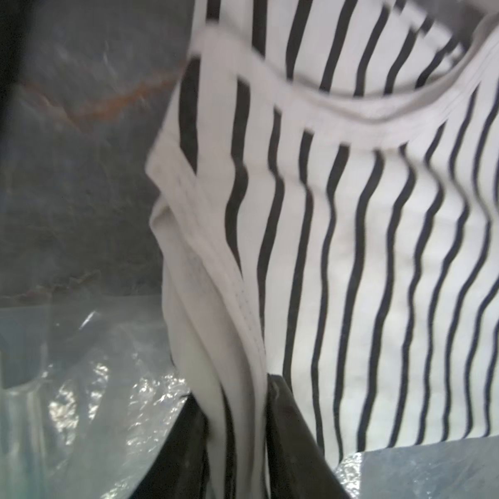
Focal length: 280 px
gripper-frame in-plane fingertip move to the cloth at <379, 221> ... 7.0 centimeters right, 3.5 centimeters up
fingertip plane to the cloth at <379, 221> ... 6.6 centimeters
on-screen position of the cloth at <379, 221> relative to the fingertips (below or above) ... above
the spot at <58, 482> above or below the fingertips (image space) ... below
